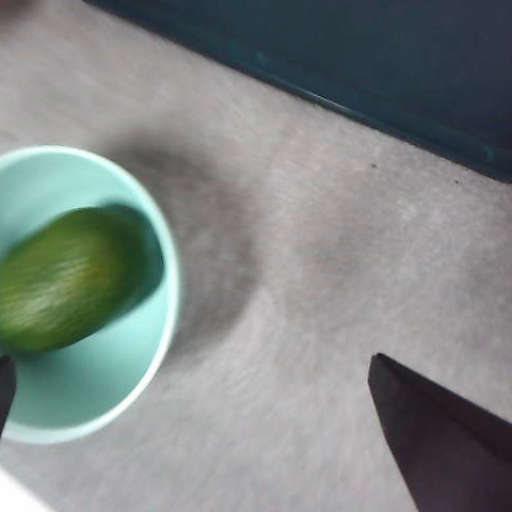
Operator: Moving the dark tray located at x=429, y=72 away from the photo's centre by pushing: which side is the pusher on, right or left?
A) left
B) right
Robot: A
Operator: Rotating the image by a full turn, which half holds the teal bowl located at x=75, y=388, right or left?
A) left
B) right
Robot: A
